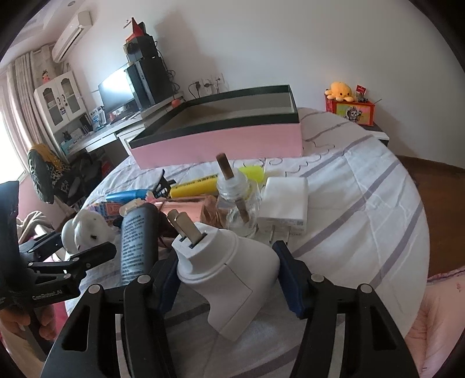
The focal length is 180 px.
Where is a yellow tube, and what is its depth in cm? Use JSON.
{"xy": [205, 185], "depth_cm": 18.8}
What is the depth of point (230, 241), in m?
0.087
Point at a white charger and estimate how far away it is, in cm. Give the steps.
Position in the image: (284, 196)
Edges: (259, 208), (307, 210)
Apparent size = sqrt((307 - 259)^2 + (210 - 208)^2) = 48 px
Real size: about 3.8 cm
Distance from the camera = focal length * real size / apparent size = 180 * 3.8 / 48 = 14.2 cm
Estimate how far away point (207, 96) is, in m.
0.404
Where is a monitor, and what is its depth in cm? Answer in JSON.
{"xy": [115, 89], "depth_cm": 116.8}
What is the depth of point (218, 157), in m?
0.117
